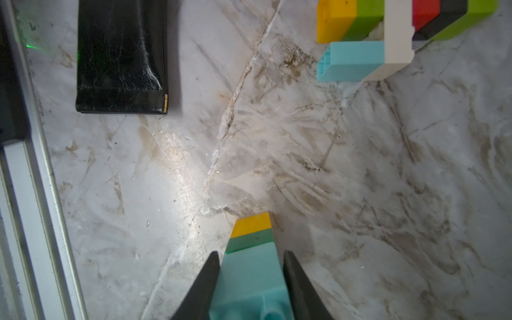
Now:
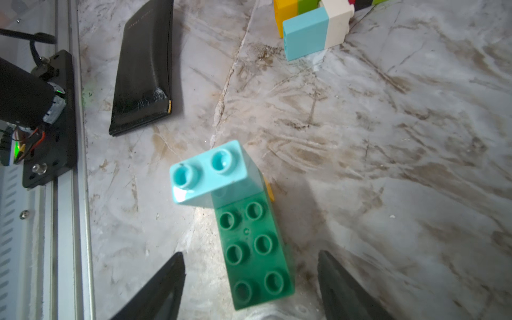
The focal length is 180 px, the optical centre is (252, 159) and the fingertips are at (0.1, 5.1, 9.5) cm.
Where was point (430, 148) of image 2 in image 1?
[411, 220]
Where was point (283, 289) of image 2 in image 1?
out of view
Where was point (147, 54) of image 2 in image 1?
[132, 10]
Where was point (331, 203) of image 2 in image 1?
[319, 247]
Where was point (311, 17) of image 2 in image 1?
[364, 51]
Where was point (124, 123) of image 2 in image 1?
[99, 103]
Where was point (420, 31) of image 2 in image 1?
[456, 97]
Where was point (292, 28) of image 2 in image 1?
[339, 59]
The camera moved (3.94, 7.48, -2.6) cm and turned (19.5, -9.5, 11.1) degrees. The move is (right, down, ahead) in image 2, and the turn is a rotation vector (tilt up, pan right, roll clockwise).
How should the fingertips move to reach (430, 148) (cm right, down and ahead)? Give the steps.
Same point in image 1: (411, 220)
Lens distortion: small
Without the rotation = (411, 220) rotated by (-19.5, 9.5, -11.1) degrees = (536, 272)
Disparity in y = 272 - 148 = 124 px
Pixels from centre = 272 - 159 = 113 px
Depth = (focal length × move down - pixels from centre × move ahead) / disparity = (180 × 7.48 - 113 × (-2.6)) / 124 = (1346.4 - (-293.8)) / 124 = 1640.2 / 124 = 13.2 cm
Right of the camera = (x - centre x) × depth / focal length = (430 - 252) × 13.2 / 180 = 13.1 cm
Down from the camera = (y - centre y) × depth / focal length = (148 - 159) × 13.2 / 180 = -0.8 cm
From the fingertips = (right, down, depth) - fingertips = (13.1, -0.8, 13.2) - (0.1, 5.1, 9.5) = (13.0, -5.9, 3.7) cm
Is that point where the fingertips would close? no
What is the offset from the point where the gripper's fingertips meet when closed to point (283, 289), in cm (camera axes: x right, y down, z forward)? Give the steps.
Same point in image 1: out of view, so can't triangulate
Depth ≈ 9.0 cm
Right of the camera ≈ 1.6 cm
Down from the camera ≈ 6.1 cm
From the fingertips = (right, down, depth) - fingertips = (1.6, 6.1, 9.0) - (0.1, 5.1, 9.5) = (1.5, 1.0, -0.5) cm
Is that point where the fingertips would close? yes
